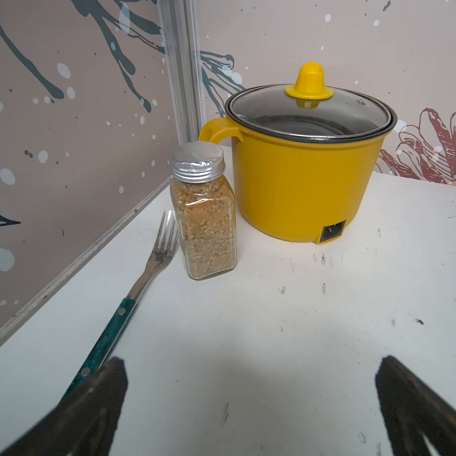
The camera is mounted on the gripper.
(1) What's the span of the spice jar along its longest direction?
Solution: 11.9 cm, roughly.
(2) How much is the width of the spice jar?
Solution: Around 4.9 cm, I'd say.
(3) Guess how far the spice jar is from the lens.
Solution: I'd say 20.6 cm.
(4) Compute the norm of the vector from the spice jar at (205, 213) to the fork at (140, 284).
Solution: Close to 10.1 cm.
